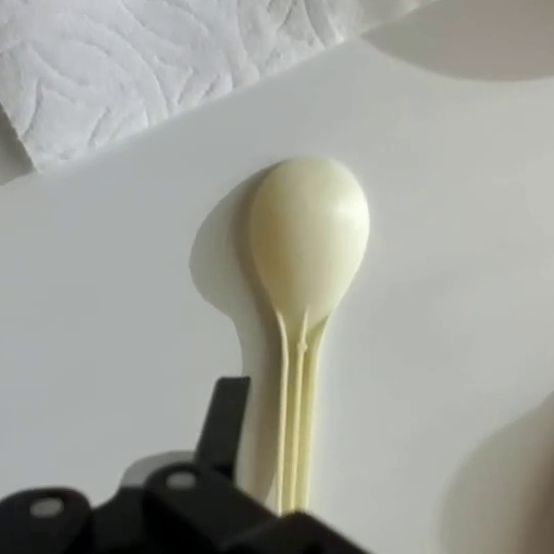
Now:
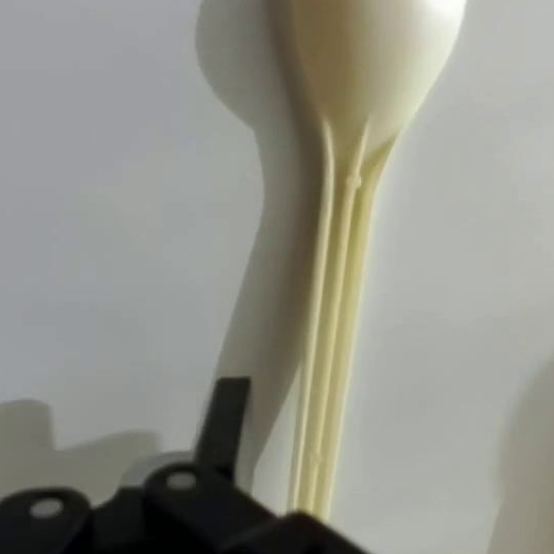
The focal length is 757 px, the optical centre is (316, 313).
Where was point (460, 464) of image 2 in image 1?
[409, 534]
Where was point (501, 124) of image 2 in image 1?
[409, 296]
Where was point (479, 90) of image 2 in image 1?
[388, 276]
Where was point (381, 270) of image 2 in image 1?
[331, 400]
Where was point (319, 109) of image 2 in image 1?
[273, 303]
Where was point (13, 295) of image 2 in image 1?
[80, 432]
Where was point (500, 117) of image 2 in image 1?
[407, 291]
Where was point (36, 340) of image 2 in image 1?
[96, 460]
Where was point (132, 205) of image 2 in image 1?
[154, 371]
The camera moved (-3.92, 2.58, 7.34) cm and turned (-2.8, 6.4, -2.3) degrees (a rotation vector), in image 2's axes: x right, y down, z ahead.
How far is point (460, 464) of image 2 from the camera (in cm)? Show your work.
Match in image 1: (409, 534)
Lens distortion: small
Corrected for the turn = (409, 534) rotated by (2.8, -6.4, 2.3) degrees = (315, 495)
Shift in x = 315 - 460 = -145 px
Pixels from centre = 315 - 316 = -1 px
Depth = (focal length × move right - pixels from centre × move ahead) / shift = (757 × (-3.92) - (-1) × 7.34) / (-145) = (-2967.44 - (-7.34)) / (-145) = -2960.1 / (-145) = 20.4 cm
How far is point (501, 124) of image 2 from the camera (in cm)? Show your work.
Match in image 1: (409, 296)
Lens distortion: small
Corrected for the turn = (409, 296) rotated by (2.8, -6.4, 2.3) degrees = (325, 261)
Shift in x = 325 - 501 = -176 px
Pixels from centre = 325 - 316 = 9 px
Depth = (focal length × move right - pixels from centre × move ahead) / shift = (757 × (-3.92) - 9 × 7.34) / (-176) = (-2967.44 - 66.06) / (-176) = -3033.5 / (-176) = 17.2 cm
